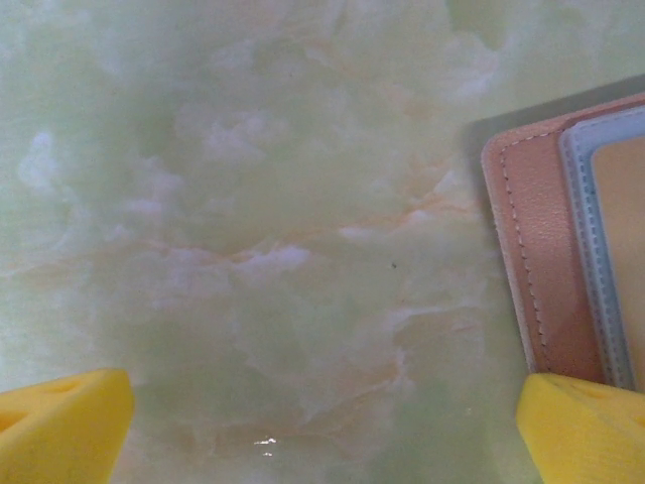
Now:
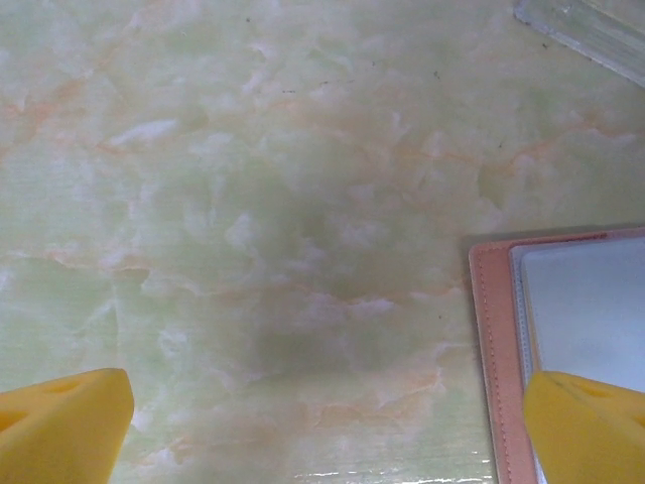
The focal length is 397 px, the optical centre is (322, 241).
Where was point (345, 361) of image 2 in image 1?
[240, 355]
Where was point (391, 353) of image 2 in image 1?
[315, 335]
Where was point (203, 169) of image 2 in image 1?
out of view
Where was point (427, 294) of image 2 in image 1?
[369, 229]
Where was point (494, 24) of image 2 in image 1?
out of view
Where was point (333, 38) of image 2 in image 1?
out of view
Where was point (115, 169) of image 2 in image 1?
out of view
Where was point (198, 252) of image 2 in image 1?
out of view
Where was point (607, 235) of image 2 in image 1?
out of view
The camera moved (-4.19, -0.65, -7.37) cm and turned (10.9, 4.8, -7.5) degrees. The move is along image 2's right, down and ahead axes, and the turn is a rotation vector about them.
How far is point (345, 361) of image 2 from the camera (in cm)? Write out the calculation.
In image 1: (240, 355)
Lens distortion: small
Without the rotation = (240, 355) rotated by (-10.9, -4.8, 7.5) degrees = (176, 431)
Parallax in x = 176 - 345 = -169 px
Pixels from centre = 176 - 322 = -146 px
Depth = (focal length * move right - pixels from centre * move ahead) / parallax = (397 * (-4.19) - (-146) * (-7.37)) / (-169) = (-1663.43 - 1076.02) / (-169) = -2739.45 / (-169) = 16.2 cm
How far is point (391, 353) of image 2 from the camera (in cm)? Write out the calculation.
In image 1: (315, 335)
Lens distortion: small
Without the rotation = (315, 335) rotated by (-10.9, -4.8, 7.5) degrees = (262, 416)
Parallax in x = 262 - 391 = -129 px
Pixels from centre = 262 - 322 = -60 px
Depth = (focal length * move right - pixels from centre * move ahead) / parallax = (397 * (-4.19) - (-60) * (-7.37)) / (-129) = (-1663.43 - 442.2) / (-129) = -2105.63 / (-129) = 16.3 cm
